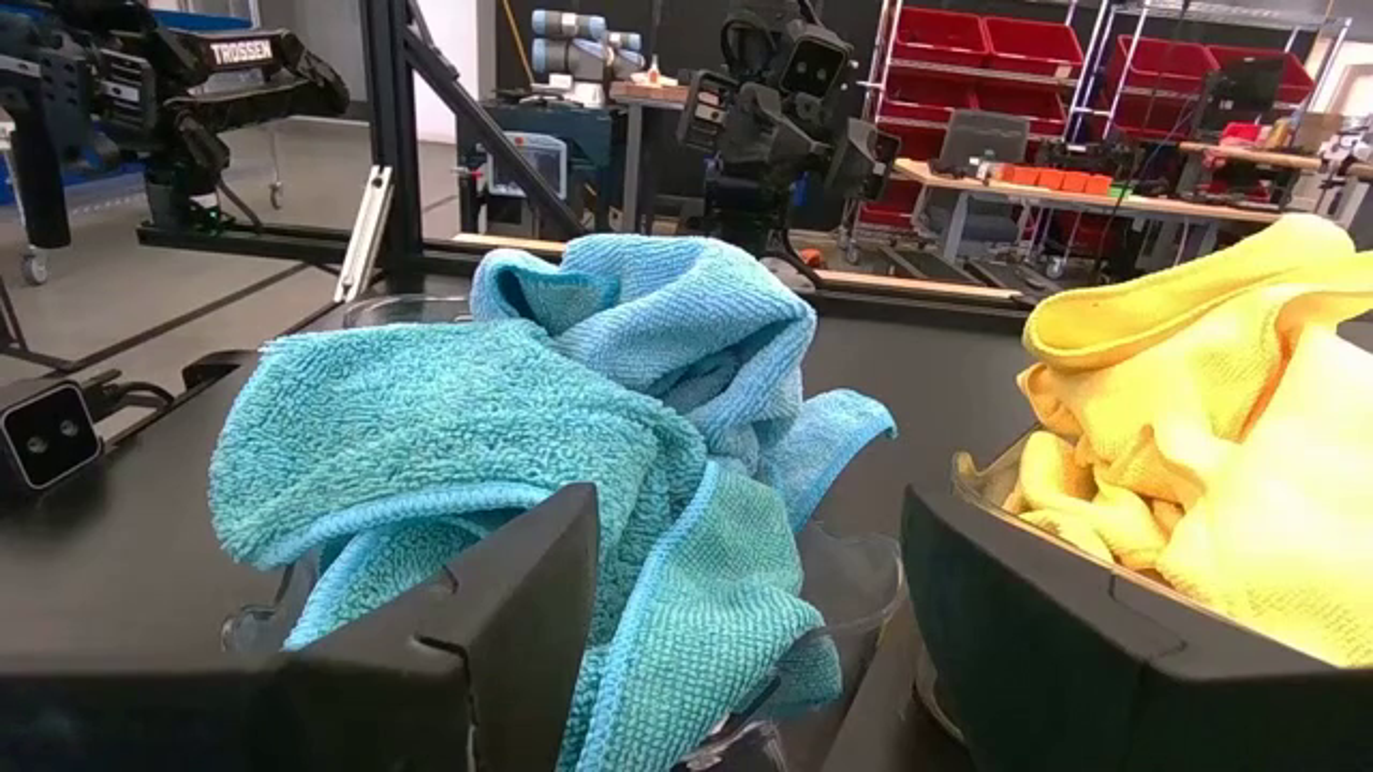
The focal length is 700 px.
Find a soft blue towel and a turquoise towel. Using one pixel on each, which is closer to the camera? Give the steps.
Soft blue towel: at (670, 312), depth ≈ 21.9 cm
Turquoise towel: at (408, 429), depth ≈ 19.5 cm
Depths: 19.5 < 21.9
Answer: turquoise towel
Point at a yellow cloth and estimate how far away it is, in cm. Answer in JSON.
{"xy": [1198, 384], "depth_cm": 26.6}
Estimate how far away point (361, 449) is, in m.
0.194
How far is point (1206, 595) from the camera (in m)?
0.204
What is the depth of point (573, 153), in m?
2.665
